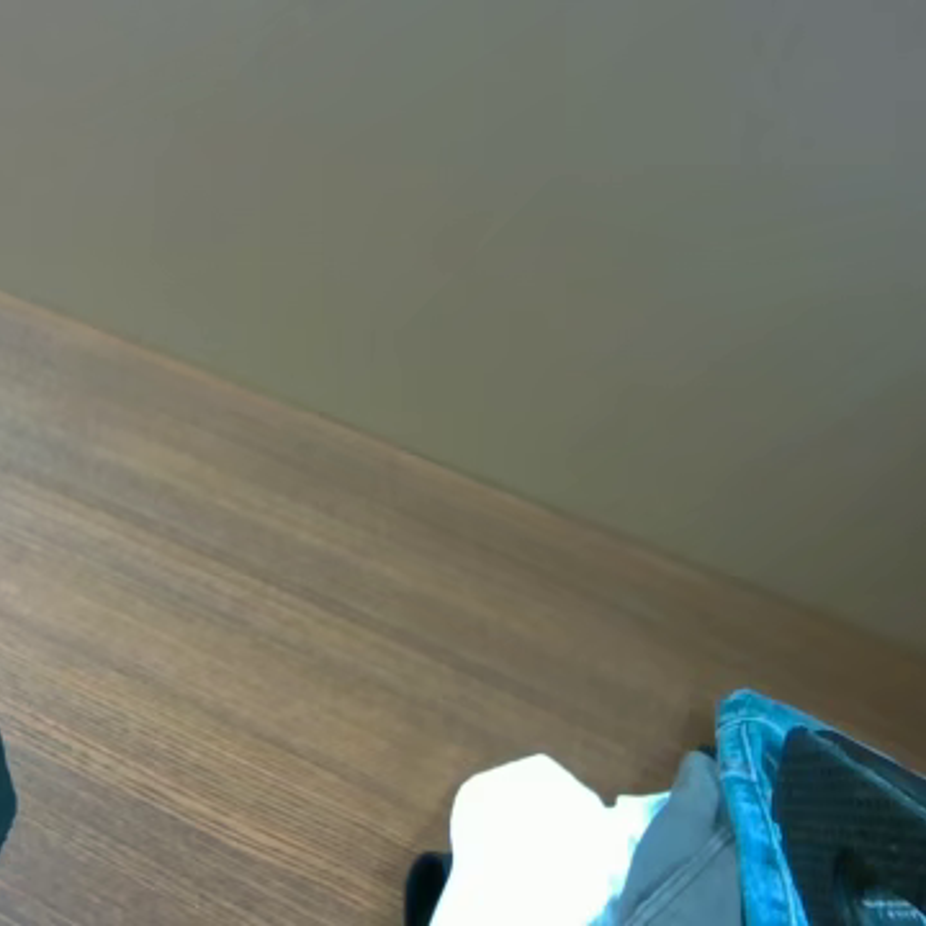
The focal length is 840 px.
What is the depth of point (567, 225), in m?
0.55
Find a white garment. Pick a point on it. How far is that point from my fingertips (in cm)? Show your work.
Where the fingertips would meet: pixel (391, 766), depth ≈ 9.5 cm
White garment: pixel (541, 844), depth ≈ 31.5 cm
Ahead = object depth - fingertip depth = 31.5 - 9.5 = 22.0 cm
Right of the fingertips ≈ 5.6 cm
Down from the fingertips ≈ 11.1 cm
Total distance = √(ahead² + right² + down²) = √(22.0² + 5.6² + 11.1²) = 25.3 cm
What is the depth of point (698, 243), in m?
0.54
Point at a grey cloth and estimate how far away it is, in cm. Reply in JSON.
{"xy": [685, 862], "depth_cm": 31.3}
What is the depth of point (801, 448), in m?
0.57
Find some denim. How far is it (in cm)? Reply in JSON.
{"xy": [757, 721], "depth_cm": 40.6}
